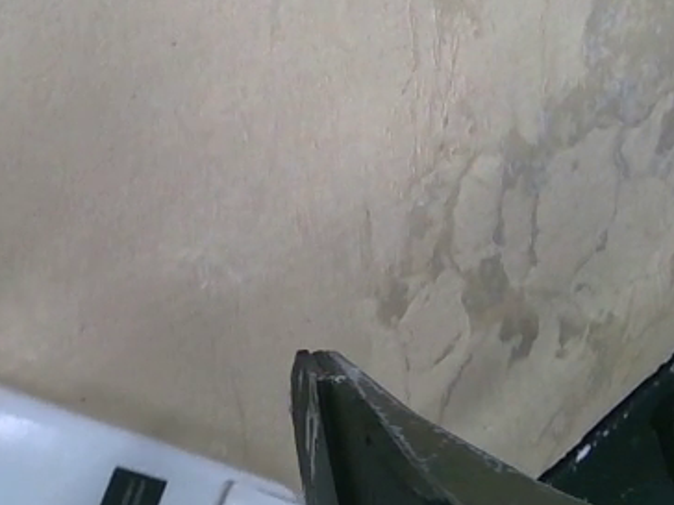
At what distance from the camera does the spot at (108, 150) appear? 21.1cm
Checking: how far is the spot at (660, 76) from my camera right now? 36.6cm
Judging by depth only, is the spot at (245, 41) nearer to the viewer than the spot at (578, 337)? yes
Which has the lower depth value, the spot at (569, 339) or the spot at (511, 498)? the spot at (511, 498)
